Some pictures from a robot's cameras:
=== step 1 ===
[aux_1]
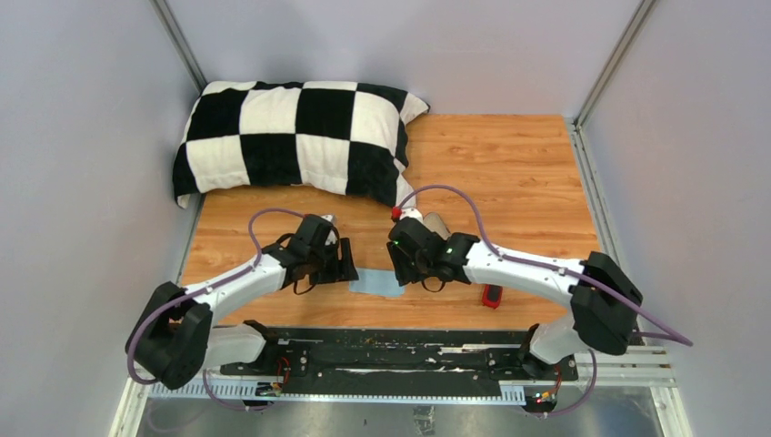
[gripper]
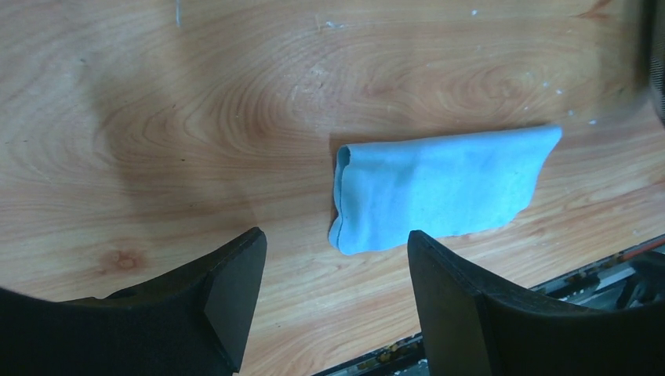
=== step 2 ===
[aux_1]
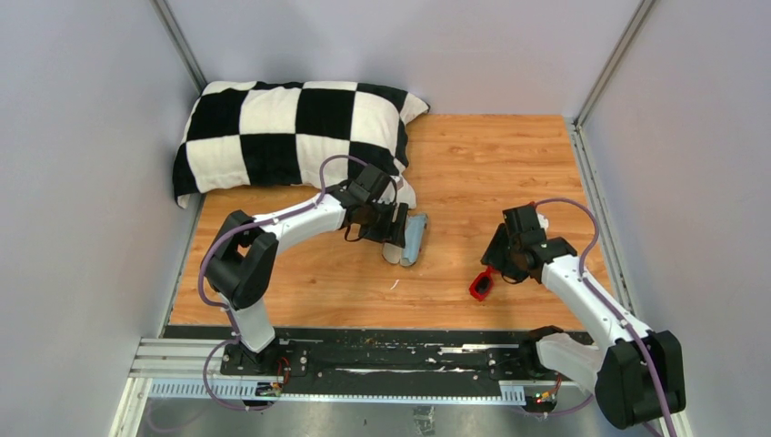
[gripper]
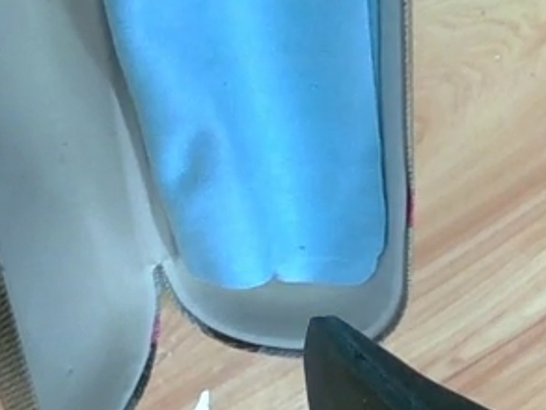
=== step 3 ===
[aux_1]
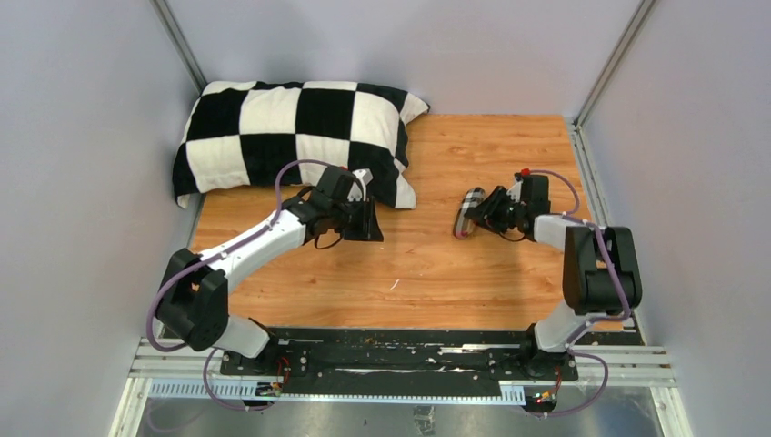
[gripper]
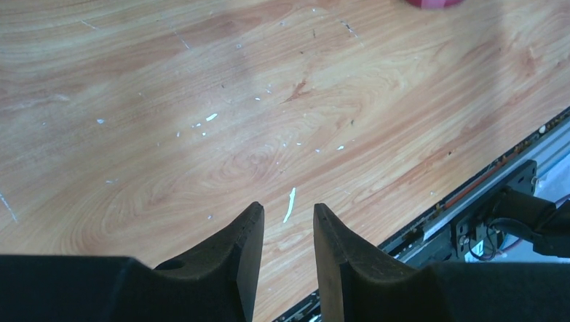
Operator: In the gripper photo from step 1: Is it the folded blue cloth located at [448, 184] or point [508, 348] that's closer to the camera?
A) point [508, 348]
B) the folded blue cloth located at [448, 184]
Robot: A
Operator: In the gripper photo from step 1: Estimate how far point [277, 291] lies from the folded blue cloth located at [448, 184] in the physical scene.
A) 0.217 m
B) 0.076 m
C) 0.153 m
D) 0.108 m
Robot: D
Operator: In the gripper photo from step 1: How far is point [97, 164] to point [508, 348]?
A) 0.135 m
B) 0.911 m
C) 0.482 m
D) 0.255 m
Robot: A
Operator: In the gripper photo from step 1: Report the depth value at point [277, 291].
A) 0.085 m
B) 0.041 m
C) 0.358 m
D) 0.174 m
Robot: D
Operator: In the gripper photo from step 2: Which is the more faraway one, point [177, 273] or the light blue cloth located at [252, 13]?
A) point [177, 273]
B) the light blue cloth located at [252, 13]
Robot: A
